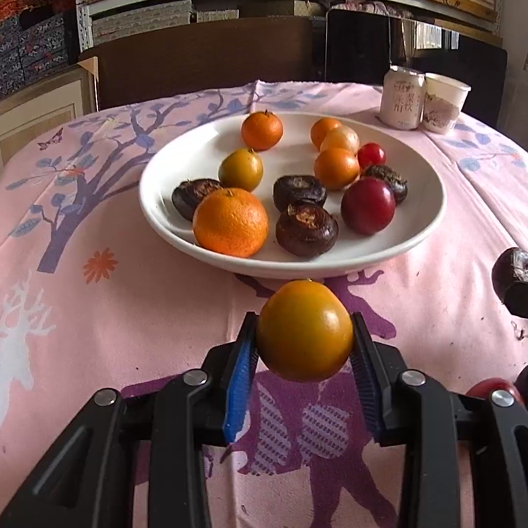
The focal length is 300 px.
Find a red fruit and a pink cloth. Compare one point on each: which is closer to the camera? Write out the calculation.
Red fruit: pixel (368, 201), depth ≈ 20.4 cm
Pink cloth: pixel (56, 297), depth ≈ 16.8 cm
Compare the depths: 16.8 < 20.4
Closer: pink cloth
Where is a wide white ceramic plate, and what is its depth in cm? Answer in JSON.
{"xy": [196, 154], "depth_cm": 28.3}
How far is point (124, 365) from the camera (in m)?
0.143
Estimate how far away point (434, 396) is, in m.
0.068
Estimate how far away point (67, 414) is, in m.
0.112
